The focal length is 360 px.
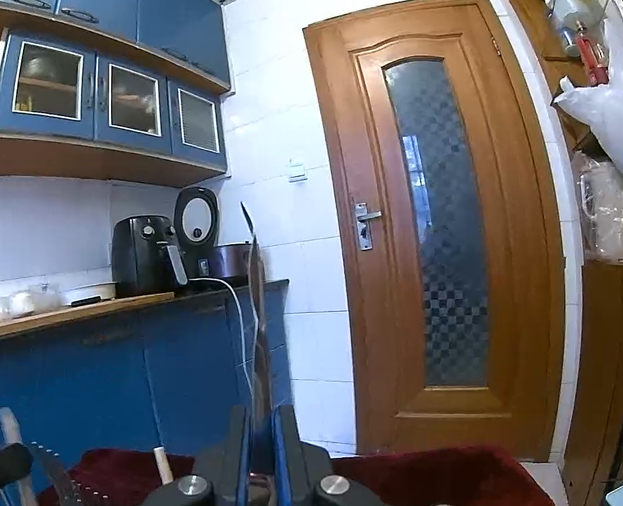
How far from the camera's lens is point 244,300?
4.090 ft

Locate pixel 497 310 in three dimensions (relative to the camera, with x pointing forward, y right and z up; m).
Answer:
(1.187, 0.688, -0.175)

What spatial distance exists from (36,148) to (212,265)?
2.595 ft

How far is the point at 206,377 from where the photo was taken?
3.346 ft

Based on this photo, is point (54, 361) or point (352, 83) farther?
point (352, 83)

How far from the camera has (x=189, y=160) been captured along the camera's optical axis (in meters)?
1.383

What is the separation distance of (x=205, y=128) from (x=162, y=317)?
0.958 m

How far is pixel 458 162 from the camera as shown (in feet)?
4.079

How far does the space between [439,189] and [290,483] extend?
4.353ft

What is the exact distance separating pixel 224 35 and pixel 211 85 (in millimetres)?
385

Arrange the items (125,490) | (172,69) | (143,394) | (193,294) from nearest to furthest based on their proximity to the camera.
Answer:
(125,490)
(143,394)
(193,294)
(172,69)

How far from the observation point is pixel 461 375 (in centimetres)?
123.3

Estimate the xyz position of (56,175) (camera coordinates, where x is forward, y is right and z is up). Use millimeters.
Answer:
(1083, -920, 342)

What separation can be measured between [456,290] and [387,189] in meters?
0.446

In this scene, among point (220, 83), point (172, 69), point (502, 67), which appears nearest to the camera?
point (502, 67)

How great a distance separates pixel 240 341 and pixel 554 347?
3.826 ft

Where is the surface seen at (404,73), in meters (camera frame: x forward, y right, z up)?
(1.302, 0.389, 0.736)

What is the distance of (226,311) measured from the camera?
115.5 cm

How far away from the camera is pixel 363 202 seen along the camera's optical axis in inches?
53.92

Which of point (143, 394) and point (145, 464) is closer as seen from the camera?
point (145, 464)

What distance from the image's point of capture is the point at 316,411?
4.832 feet

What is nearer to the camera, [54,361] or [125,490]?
[125,490]

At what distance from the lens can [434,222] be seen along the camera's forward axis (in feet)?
4.199
